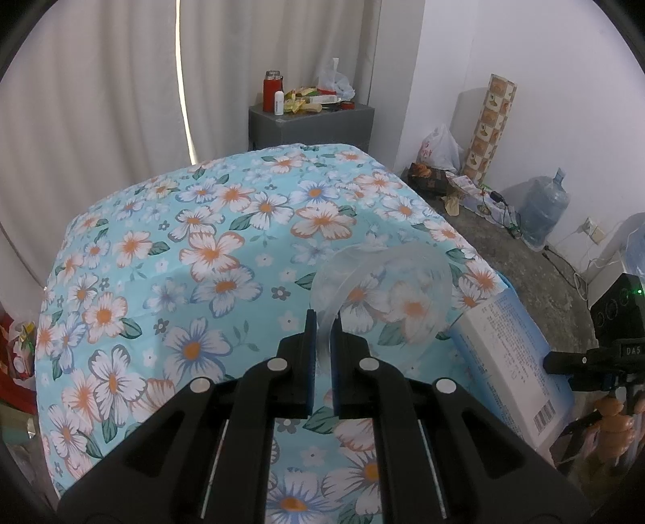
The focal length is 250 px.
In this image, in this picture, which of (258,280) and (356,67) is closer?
(258,280)

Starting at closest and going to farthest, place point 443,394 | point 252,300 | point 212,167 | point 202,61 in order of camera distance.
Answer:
point 443,394 → point 252,300 → point 212,167 → point 202,61

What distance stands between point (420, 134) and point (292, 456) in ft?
5.090

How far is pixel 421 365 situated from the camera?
185 mm

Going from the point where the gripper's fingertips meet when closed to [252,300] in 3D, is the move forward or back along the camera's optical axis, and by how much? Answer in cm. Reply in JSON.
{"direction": "forward", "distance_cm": 8.9}

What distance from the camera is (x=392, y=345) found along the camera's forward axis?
17.3 centimetres

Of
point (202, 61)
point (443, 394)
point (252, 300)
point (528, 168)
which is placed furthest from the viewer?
point (528, 168)

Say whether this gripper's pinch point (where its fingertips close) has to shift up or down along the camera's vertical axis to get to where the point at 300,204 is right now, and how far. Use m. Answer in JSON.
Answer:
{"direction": "up", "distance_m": 0.105}

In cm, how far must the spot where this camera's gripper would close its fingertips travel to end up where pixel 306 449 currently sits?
10.2

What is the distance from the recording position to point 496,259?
3.238 ft

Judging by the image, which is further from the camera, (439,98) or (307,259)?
(439,98)

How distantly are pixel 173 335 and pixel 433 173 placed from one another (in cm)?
136.9

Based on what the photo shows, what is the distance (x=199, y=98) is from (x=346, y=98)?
731mm

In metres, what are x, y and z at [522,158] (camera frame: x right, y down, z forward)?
(1.224, -0.609, 1.065)

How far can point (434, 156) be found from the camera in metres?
1.315

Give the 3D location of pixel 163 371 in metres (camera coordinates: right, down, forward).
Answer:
(-0.136, 0.097, 0.160)

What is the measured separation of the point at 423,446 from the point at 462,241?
1.066 feet

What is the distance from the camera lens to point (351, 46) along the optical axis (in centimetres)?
104.3

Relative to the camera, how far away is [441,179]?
118.8cm

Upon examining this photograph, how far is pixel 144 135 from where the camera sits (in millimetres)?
708

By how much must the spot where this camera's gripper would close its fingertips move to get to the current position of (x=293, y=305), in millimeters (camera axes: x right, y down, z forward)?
(-27, 9, 89)

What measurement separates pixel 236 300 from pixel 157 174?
973 mm

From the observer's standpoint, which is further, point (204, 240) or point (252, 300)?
point (204, 240)

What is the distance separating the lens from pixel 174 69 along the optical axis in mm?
598

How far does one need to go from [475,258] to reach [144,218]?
0.470 metres

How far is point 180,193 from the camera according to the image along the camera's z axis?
0.333m

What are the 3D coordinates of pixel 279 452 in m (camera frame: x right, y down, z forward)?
(-0.031, 0.138, 0.132)
